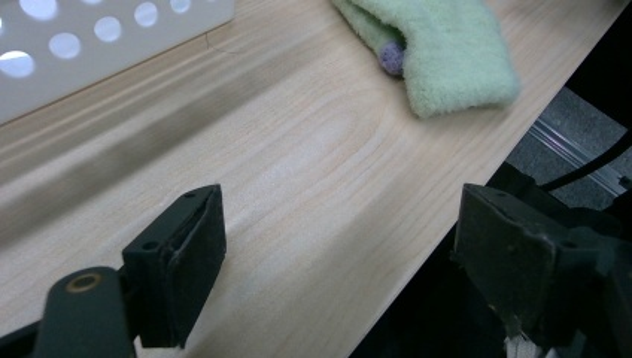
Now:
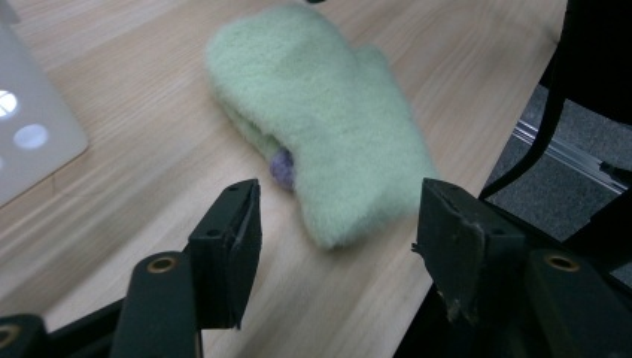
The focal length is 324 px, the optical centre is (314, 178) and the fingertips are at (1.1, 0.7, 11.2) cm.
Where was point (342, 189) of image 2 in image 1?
[446, 69]
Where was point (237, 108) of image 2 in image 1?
[360, 2]
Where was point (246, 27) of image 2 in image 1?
out of view
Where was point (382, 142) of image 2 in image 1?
[476, 44]
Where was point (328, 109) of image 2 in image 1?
[436, 11]
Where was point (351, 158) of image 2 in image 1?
[452, 50]
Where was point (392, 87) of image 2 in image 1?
[485, 7]
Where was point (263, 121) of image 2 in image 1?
[385, 10]
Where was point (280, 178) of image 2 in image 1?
[390, 62]
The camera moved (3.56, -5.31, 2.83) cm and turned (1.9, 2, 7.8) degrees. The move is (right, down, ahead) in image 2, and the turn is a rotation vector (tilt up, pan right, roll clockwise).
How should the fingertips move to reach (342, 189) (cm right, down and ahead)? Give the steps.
Match in image 1: (446, 69)
Lens distortion: small
With the camera's turn undone = (446, 69) rotated by (-1.9, -2, -7.8) degrees = (417, 66)
Parallax in y = 66 - 189 = -123 px
Pixels from centre = 66 - 178 = -112 px
Depth = (focal length * move down - pixels from centre * move ahead) / parallax = (324 * (-5.31) - (-112) * 2.83) / (-123) = (-1720.44 - (-316.96)) / (-123) = -1403.48 / (-123) = 11.4 cm
Right of the camera = (x - centre x) * depth / focal length = (342 - 314) * 11.4 / 324 = 1.0 cm
Down from the camera = (y - centre y) * depth / focal length = (189 - 178) * 11.4 / 324 = 0.4 cm
From the fingertips = (right, down, depth) - fingertips = (1.0, 0.4, 11.4) - (1.1, 0.7, 11.2) = (-0.1, -0.3, 0.2) cm
Between the fingers? yes
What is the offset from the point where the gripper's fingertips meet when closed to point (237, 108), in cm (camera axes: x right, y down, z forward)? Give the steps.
Match in image 1: (360, 2)
Lens distortion: small
With the camera's turn undone = (360, 2) rotated by (-1.9, -2, -7.8) degrees = (325, 12)
Parallax in y = 12 - 108 = -96 px
Pixels from centre = 12 - 178 = -166 px
Depth = (focal length * move down - pixels from centre * move ahead) / parallax = (324 * (-5.31) - (-166) * 2.83) / (-96) = (-1720.44 - (-469.78)) / (-96) = -1250.66 / (-96) = 13.0 cm
Right of the camera = (x - centre x) * depth / focal length = (237 - 314) * 13.0 / 324 = -3.1 cm
Down from the camera = (y - centre y) * depth / focal length = (108 - 178) * 13.0 / 324 = -2.8 cm
From the fingertips = (right, down, depth) - fingertips = (-3.1, -2.8, 13.0) - (1.1, 0.7, 11.2) = (-4.2, -3.5, 1.8) cm
Between the fingers? no
